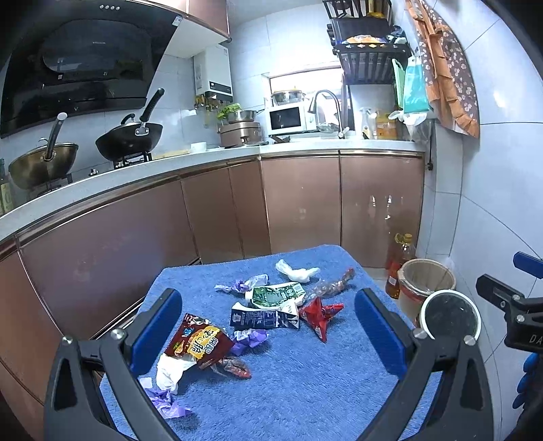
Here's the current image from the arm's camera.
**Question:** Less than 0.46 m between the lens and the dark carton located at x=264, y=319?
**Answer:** Yes

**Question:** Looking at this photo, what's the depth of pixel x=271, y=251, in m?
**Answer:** 1.365 m

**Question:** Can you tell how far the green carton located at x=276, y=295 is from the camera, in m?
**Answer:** 0.440 m

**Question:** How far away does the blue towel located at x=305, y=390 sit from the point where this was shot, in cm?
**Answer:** 23.4 cm

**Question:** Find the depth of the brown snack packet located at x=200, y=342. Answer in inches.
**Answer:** 10.1 in

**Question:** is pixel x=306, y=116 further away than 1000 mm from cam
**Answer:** Yes

